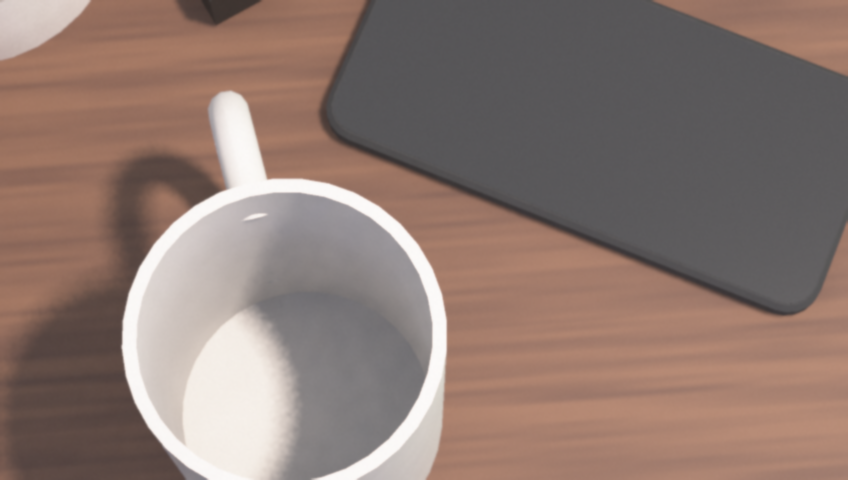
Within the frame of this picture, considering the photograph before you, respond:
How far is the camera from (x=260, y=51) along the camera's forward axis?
2.080ft

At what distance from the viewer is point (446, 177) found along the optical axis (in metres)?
0.62

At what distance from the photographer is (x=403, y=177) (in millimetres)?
625

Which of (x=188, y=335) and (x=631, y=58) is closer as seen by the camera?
(x=188, y=335)

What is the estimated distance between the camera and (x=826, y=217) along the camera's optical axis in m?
0.61

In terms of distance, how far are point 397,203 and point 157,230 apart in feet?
0.22

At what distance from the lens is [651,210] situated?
0.61 meters

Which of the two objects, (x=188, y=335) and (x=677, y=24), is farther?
(x=677, y=24)

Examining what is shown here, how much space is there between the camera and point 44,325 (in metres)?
0.61

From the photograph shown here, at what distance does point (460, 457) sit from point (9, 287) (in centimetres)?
13.3

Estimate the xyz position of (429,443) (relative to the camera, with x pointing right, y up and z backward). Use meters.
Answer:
(0.001, -0.050, -0.554)

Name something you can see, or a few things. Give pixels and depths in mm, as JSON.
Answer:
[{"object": "mug", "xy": [286, 330], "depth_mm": 610}]

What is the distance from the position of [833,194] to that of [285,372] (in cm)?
15.8

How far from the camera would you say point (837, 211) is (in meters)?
0.61

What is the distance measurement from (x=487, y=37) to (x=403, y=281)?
0.11m

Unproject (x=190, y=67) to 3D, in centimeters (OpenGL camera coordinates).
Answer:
(-6.6, 4.9, -63.3)

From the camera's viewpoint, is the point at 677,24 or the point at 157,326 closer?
the point at 157,326

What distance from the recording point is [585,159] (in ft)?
2.03
